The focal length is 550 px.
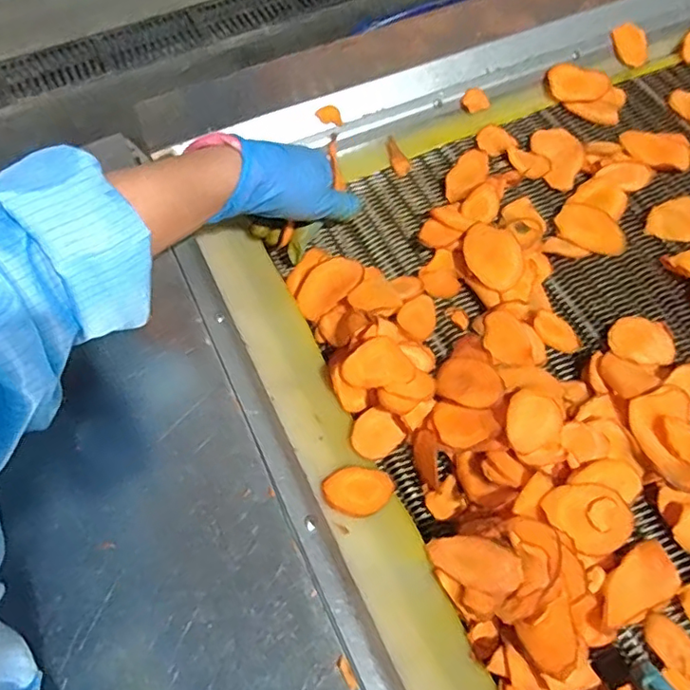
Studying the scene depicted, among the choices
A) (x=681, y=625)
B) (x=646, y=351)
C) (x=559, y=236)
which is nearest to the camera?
(x=681, y=625)

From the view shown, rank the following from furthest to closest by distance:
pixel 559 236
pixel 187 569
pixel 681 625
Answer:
1. pixel 559 236
2. pixel 681 625
3. pixel 187 569

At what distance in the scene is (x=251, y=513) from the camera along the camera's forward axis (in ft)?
1.129

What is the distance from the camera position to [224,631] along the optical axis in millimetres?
317

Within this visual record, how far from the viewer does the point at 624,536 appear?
0.384m

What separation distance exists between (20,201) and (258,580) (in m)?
0.250

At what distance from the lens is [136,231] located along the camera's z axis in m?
0.327

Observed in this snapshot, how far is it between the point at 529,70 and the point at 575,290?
25.0 cm

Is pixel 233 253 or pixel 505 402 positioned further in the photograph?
pixel 233 253

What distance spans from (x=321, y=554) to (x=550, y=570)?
0.449 feet

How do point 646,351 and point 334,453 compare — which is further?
point 646,351

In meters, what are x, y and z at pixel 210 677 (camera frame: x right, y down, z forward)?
(-0.074, 0.183, 0.307)

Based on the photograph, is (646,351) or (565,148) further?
(565,148)

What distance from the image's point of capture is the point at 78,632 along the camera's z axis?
0.317m

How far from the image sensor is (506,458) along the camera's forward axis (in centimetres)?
38.4

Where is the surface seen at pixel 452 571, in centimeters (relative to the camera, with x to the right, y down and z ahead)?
(6.8, 14.3, 35.3)

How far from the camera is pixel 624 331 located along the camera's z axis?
0.443 meters

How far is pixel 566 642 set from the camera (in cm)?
31.7

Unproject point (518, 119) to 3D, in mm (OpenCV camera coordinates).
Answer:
(175, -227, 557)

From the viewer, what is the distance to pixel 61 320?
315 millimetres

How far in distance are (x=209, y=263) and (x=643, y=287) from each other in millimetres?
365

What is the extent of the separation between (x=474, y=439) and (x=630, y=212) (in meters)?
0.273

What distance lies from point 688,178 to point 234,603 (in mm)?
526
